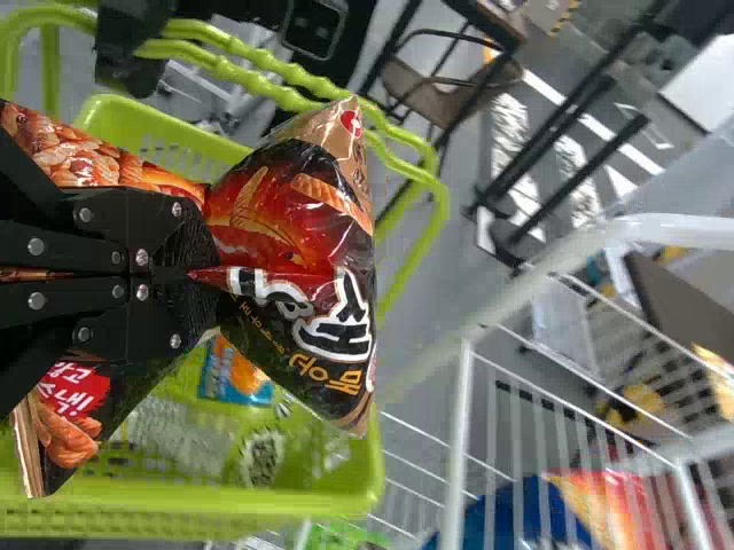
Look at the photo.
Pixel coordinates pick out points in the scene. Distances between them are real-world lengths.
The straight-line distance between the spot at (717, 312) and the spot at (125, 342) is 62 in.
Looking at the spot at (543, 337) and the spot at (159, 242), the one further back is the spot at (543, 337).
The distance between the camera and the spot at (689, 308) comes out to 47 in.
